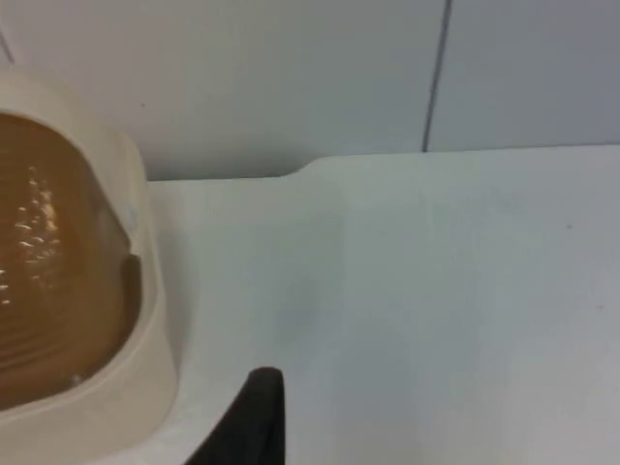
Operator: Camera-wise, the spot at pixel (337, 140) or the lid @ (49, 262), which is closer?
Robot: The lid @ (49, 262)
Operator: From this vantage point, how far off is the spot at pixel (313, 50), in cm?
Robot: 54 cm
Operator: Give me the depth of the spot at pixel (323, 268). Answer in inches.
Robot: 22 in
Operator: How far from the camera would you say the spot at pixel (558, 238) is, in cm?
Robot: 56 cm
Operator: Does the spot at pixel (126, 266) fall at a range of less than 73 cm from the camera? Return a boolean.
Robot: True
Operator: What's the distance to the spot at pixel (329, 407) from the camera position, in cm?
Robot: 47 cm
